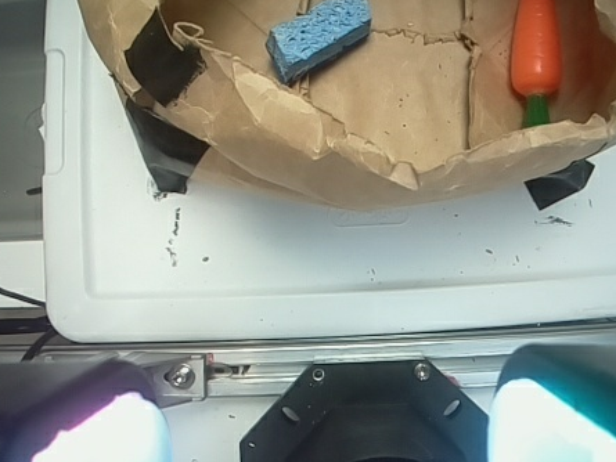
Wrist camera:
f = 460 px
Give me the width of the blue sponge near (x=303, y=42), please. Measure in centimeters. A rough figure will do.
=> Close to 3 cm.
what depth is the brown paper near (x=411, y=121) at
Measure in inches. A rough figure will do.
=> Roughly 11 in from the viewpoint.
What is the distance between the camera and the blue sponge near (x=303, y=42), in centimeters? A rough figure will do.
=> Roughly 26 cm from the viewpoint.
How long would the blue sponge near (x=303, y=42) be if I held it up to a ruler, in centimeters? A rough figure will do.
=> Maybe 7 cm.
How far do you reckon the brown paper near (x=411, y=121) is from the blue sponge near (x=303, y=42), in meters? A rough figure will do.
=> I get 0.08 m.
